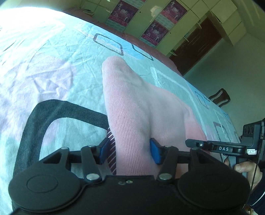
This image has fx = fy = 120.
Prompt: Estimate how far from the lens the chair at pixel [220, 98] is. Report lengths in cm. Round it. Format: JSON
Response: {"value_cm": 235}

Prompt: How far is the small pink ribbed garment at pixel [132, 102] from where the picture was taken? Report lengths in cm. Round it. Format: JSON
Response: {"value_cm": 16}

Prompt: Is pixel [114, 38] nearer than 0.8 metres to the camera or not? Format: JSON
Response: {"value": true}

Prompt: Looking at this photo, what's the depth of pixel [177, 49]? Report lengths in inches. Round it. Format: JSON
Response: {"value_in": 112}

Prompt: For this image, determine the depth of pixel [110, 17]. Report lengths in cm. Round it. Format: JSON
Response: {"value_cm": 179}

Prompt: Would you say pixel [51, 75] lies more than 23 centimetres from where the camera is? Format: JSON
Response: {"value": false}

